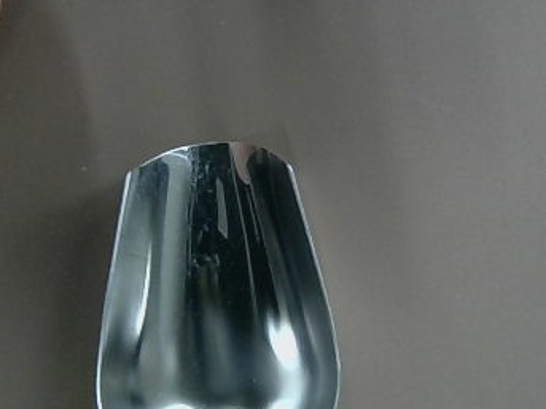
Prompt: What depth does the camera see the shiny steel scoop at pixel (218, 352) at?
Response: I'd estimate 30 cm.

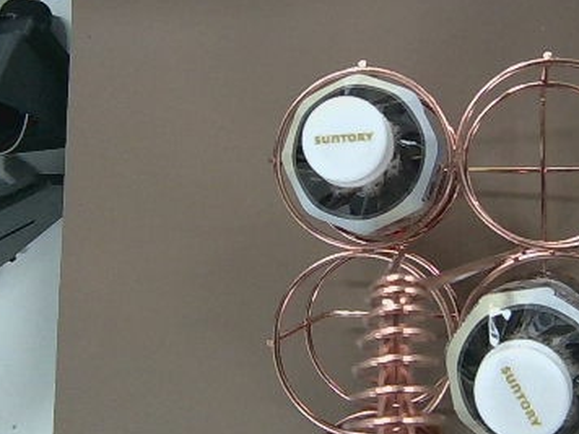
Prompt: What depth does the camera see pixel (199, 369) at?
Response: I'd estimate 51 cm.

